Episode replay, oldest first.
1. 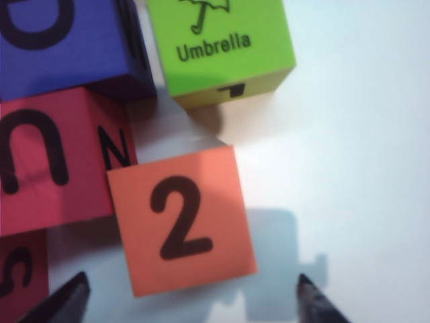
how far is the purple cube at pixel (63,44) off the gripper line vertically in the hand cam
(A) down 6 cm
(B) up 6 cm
(B)
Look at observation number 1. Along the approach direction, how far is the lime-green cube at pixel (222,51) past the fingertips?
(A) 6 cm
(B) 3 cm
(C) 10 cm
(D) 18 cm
(A)
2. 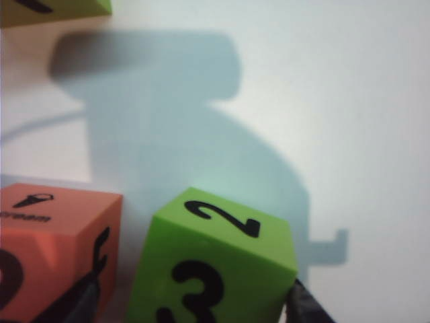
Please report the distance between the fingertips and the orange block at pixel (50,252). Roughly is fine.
4 cm
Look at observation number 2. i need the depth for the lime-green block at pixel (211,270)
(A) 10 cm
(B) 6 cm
(A)
